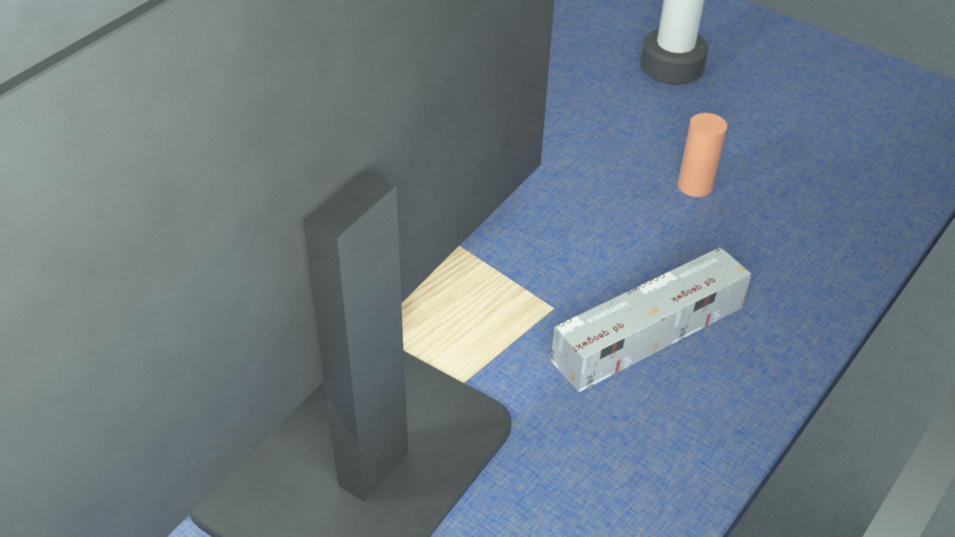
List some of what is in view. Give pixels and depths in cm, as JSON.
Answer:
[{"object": "cylinder", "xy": [701, 154], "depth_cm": 100.2}]

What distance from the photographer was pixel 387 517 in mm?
758

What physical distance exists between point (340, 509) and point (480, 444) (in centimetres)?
12.0

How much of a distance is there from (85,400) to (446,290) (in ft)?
1.556

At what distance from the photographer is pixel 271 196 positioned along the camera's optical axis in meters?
0.553

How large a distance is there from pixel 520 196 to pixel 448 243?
0.279 m

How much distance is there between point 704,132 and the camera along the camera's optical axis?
3.238 feet

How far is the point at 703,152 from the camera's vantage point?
999mm

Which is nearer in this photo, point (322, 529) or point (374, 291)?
point (374, 291)

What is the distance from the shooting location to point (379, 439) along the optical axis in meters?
0.742

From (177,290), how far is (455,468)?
0.335 m

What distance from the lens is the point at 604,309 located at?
864 mm

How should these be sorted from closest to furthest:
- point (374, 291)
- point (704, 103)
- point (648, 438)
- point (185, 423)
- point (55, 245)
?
point (55, 245) → point (185, 423) → point (374, 291) → point (648, 438) → point (704, 103)

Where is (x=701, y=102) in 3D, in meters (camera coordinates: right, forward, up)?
(0.252, 1.155, 0.186)

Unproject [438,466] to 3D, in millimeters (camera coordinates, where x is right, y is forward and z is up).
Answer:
(-30, 790, -152)

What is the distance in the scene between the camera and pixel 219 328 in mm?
563

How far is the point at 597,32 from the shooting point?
49.35 inches

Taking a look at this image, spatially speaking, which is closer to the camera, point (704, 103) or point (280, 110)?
point (280, 110)
